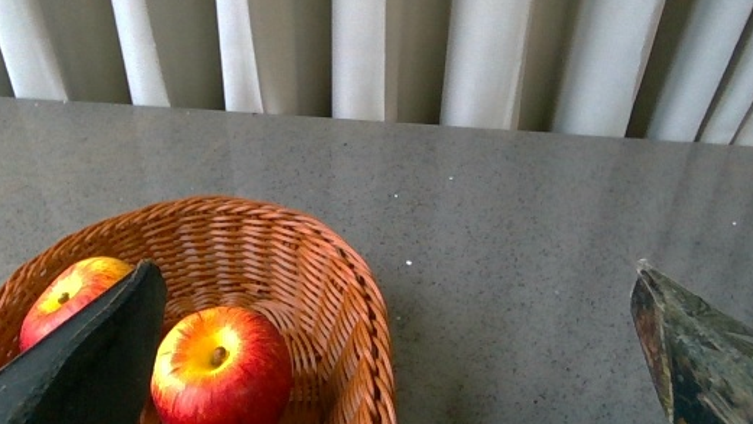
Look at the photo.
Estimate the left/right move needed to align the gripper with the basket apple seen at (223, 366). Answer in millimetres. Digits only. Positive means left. +66
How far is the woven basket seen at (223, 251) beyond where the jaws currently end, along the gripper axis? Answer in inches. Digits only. 9.8
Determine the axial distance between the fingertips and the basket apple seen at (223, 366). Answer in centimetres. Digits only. 11.5
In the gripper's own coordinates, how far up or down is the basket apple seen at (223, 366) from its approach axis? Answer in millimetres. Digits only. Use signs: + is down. +158
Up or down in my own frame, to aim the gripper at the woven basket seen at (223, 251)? down
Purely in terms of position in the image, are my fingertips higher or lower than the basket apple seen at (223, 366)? higher
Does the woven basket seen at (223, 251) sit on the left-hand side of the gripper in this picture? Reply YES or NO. YES
